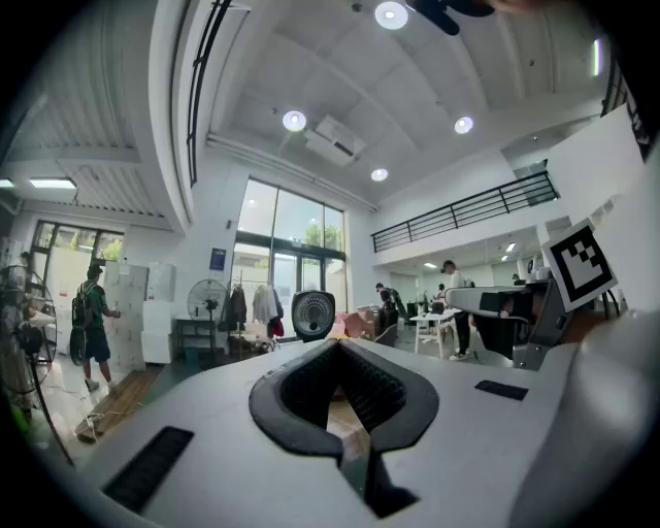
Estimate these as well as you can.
Query: Checking: how far is the raised lid at pixel <311, 315> from my camera right now?
(A) 82 centimeters (B) 166 centimeters (C) 336 centimeters (D) 682 centimeters
Result: A
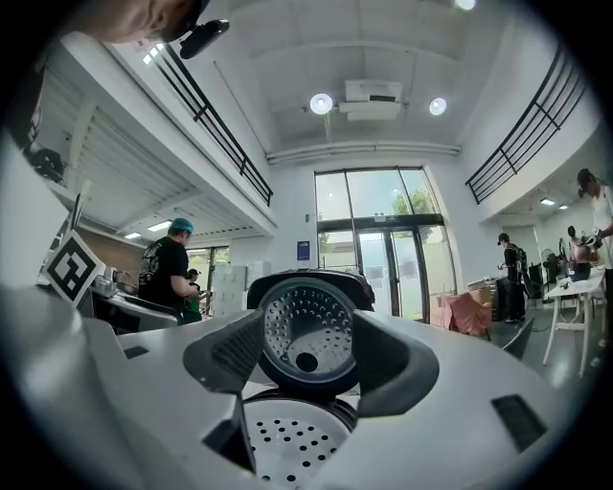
Query: Checking: how far is the spot at pixel <322, 178> from my camera right now?
(A) 638 centimeters (B) 1002 centimeters (C) 406 centimeters
Result: C
